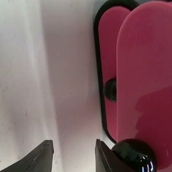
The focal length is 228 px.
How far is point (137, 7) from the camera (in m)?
0.119
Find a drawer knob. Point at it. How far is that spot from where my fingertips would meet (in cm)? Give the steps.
Where the fingertips would meet: at (72, 145), depth ≈ 14.9 cm
Drawer knob: at (134, 158), depth ≈ 13.3 cm
Ahead = object depth − fingertip depth = 13.3 − 14.9 = -1.6 cm
Right of the fingertips ≈ 3.7 cm
Down from the fingertips ≈ 0.6 cm
Total distance = √(ahead² + right² + down²) = √((-1.6)² + 3.7² + 0.6²) = 4.1 cm
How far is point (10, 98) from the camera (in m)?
0.188
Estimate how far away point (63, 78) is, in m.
0.241
